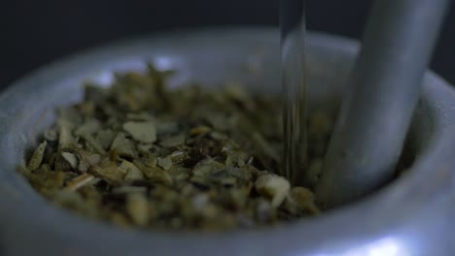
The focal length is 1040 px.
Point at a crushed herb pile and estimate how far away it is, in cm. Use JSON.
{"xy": [172, 156], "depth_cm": 15.7}
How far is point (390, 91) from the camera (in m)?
0.142
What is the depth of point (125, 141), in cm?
16.0
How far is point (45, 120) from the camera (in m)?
0.165
